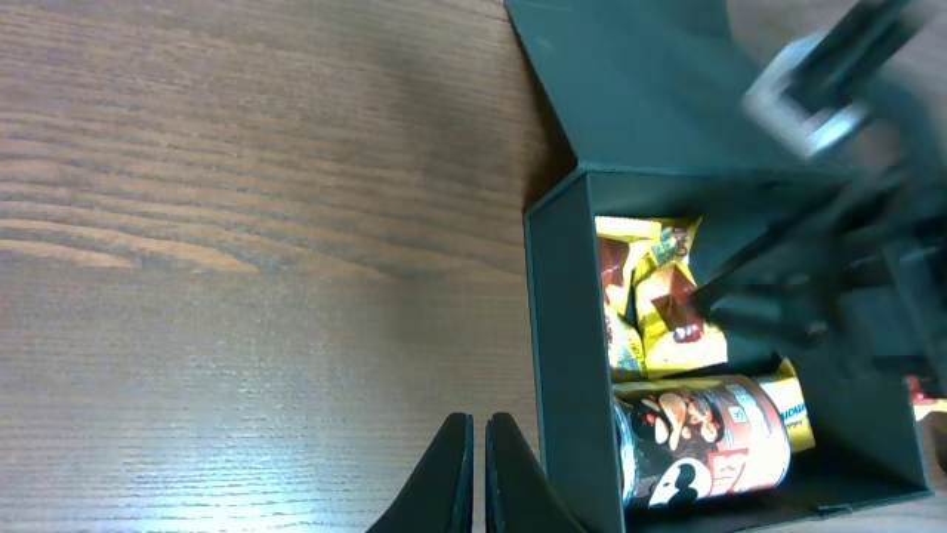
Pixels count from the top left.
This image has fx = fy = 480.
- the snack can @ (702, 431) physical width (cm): 5.9
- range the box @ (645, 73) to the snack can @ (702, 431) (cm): 22.5
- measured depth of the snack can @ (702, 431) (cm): 24.0
